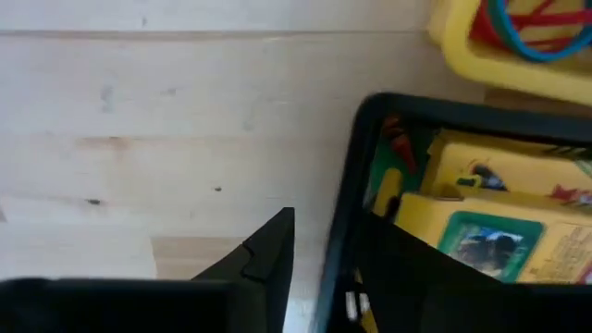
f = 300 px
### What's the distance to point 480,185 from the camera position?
0.102 m

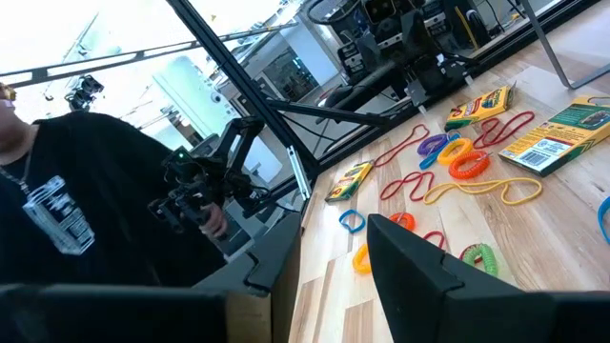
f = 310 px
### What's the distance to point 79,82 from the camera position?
3.626 m

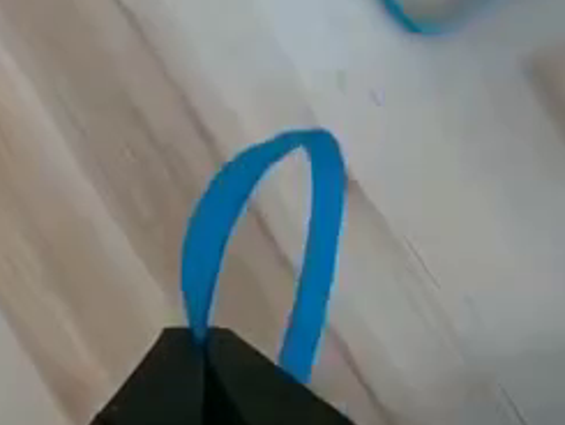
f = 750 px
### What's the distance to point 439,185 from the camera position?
0.210 m

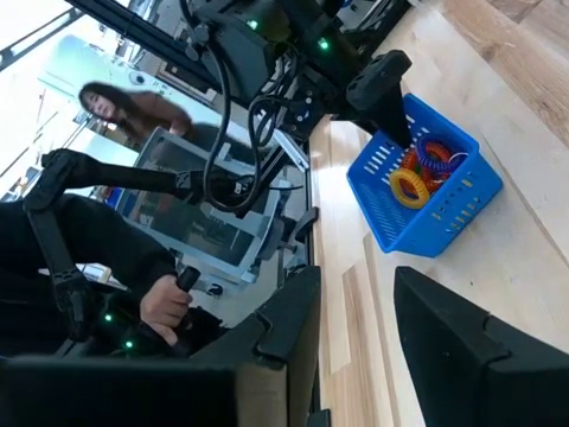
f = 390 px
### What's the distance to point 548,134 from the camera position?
0.286 m

